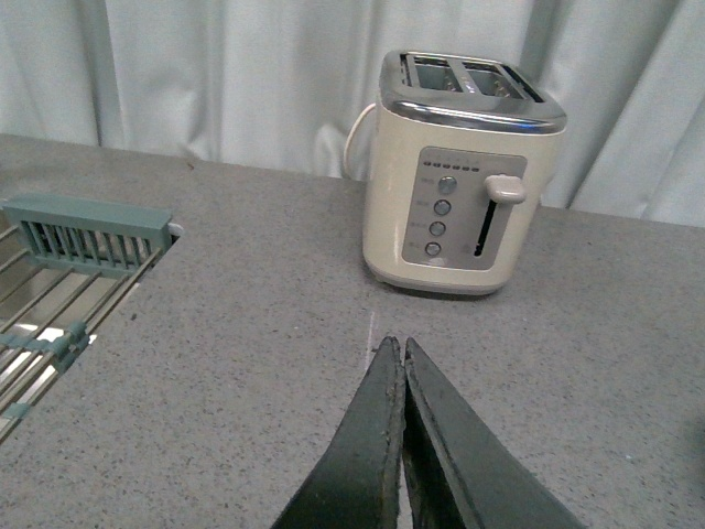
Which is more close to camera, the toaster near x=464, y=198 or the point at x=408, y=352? That's the point at x=408, y=352.
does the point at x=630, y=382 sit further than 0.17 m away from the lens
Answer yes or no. Yes.
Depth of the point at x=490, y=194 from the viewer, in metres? Roughly 0.336 m.
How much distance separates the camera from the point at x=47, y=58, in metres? Somewhere near 0.611 m.
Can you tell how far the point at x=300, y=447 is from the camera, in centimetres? The point at x=300, y=447 sits about 29.5 cm away.
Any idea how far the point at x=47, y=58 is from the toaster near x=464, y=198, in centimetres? My estimate is 62.3 cm.
